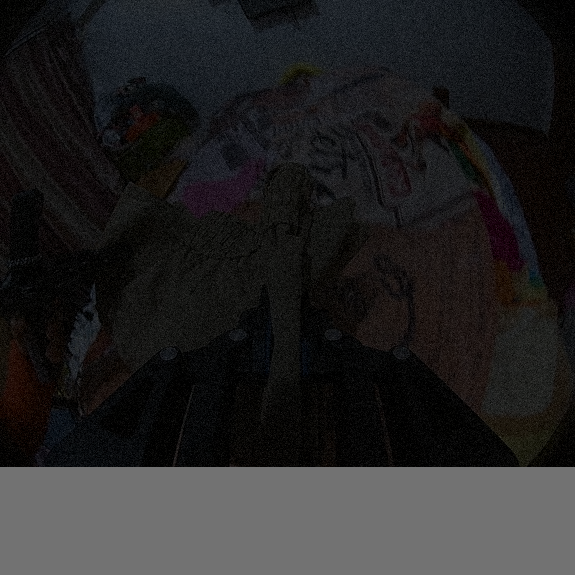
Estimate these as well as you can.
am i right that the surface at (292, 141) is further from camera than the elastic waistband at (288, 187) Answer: Yes.
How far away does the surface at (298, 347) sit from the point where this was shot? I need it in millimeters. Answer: The surface at (298, 347) sits about 76 mm away.
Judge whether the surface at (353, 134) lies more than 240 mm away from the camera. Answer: Yes.
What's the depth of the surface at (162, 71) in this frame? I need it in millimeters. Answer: The camera is 1166 mm from the surface at (162, 71).
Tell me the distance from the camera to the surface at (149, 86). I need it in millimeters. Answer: I'd estimate 1138 mm.
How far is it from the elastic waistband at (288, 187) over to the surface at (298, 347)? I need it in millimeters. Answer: It's about 111 mm.
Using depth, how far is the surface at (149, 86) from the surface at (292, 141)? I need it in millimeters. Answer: Looks like 1542 mm.
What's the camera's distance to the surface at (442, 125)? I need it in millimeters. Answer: It's 293 mm away.
